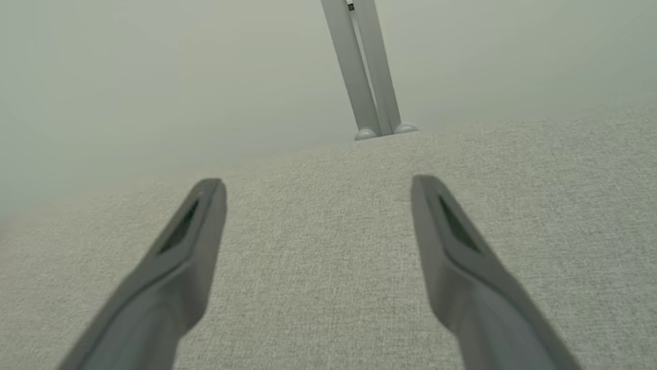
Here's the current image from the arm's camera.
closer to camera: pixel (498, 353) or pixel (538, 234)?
pixel (498, 353)

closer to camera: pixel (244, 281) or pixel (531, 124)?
pixel (244, 281)

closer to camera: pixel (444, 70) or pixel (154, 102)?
pixel (444, 70)

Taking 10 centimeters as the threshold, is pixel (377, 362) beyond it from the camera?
yes

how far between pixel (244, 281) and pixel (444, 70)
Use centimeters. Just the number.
51.5

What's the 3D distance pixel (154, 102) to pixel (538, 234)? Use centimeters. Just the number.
74.2

